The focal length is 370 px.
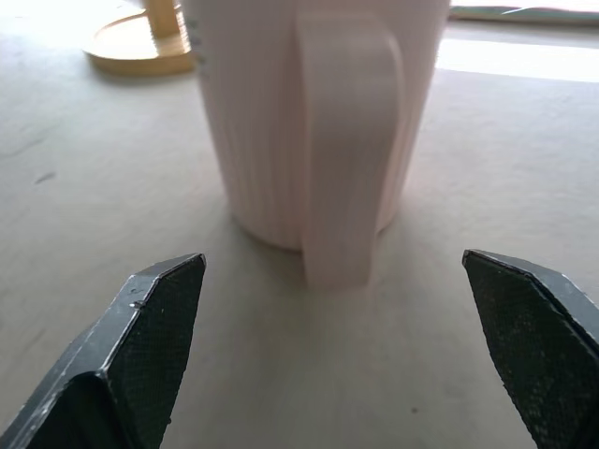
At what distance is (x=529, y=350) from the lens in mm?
73

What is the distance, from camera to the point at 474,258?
3.76 inches

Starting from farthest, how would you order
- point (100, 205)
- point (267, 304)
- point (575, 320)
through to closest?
1. point (100, 205)
2. point (267, 304)
3. point (575, 320)

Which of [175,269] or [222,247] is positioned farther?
[222,247]

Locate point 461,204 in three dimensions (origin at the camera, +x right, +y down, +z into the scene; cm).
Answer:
(7.4, -0.9, 16.1)

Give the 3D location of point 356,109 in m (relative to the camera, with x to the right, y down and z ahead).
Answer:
(0.013, -0.024, 0.077)

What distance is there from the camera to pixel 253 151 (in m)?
0.12

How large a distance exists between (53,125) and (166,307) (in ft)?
0.69

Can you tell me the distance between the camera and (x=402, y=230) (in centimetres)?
15.0

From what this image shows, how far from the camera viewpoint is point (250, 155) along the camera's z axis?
11.9 cm

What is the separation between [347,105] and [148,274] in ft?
0.18

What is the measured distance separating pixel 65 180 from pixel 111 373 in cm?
16.7

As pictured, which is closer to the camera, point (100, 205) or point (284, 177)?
point (284, 177)

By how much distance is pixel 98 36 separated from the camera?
317 millimetres

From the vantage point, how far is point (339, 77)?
0.251ft

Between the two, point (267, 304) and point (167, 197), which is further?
point (167, 197)

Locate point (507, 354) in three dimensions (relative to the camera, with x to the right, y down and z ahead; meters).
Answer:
(0.047, 0.029, 0.080)

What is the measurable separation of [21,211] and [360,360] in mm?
170

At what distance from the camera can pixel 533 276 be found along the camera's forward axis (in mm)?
74

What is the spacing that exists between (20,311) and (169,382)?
9.4 cm

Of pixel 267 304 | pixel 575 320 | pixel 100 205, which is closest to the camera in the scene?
pixel 575 320

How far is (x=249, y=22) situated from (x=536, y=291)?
84mm

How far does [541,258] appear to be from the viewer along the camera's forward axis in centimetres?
13.7
